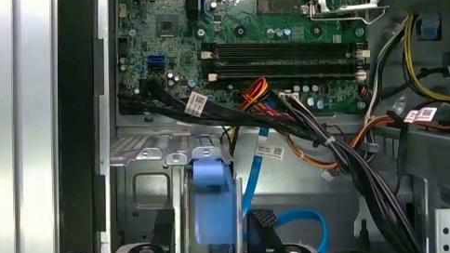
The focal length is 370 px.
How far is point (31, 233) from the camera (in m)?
0.377
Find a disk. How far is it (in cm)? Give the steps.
Pixel: (210, 196)
Opposite edges: (212, 159), (216, 244)
Apparent span = √((216 − 212)² + (244 − 159)²) = 85 px
Physical span ≈ 4.7 cm
Distance from the camera = focal length × physical span ÷ apparent span = 370 × 4.7 ÷ 85 = 20.5 cm
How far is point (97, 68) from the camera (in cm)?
20.7
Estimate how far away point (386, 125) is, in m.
0.327
